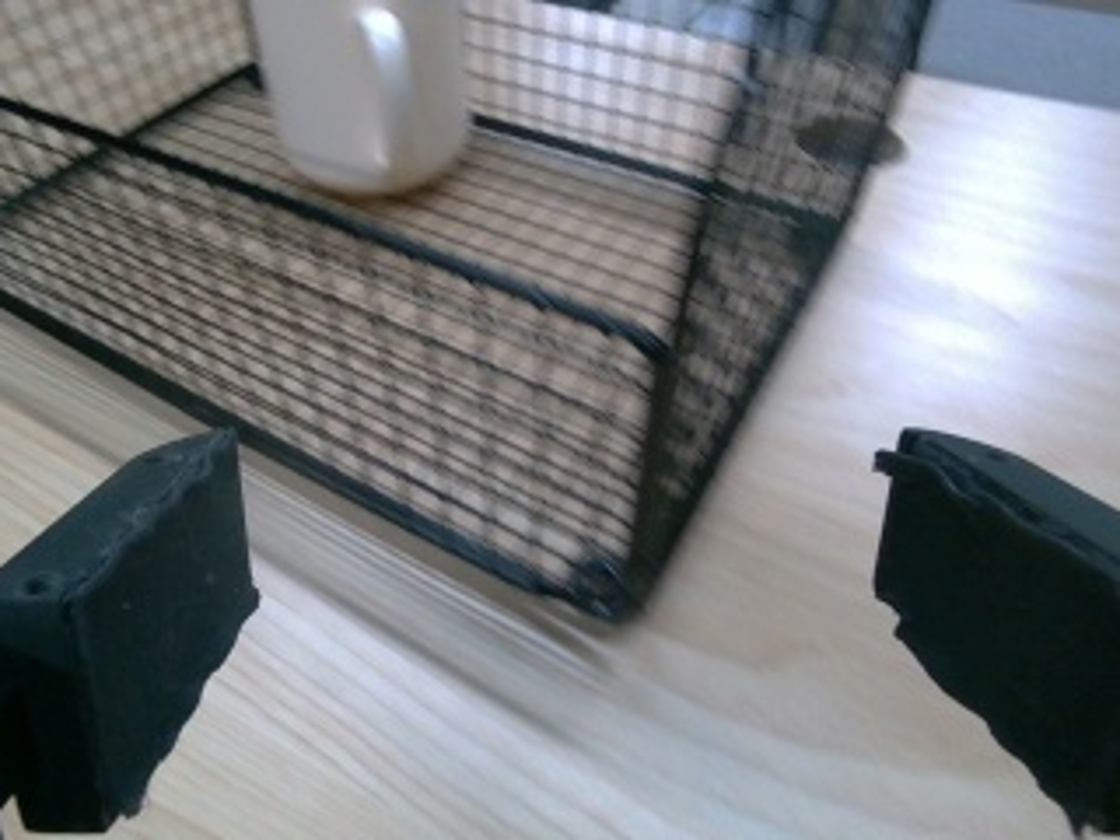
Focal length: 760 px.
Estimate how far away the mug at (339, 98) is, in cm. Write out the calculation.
Actual size: about 7.7 cm
Edges: (271, 98), (467, 98)
Apparent size = 467 - 271 = 196 px
Depth = focal length * actual size / apparent size = 760 * 7.7 / 196 = 29.9 cm
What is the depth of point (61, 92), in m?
0.422
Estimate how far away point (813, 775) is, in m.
0.175
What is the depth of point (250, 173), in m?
0.356
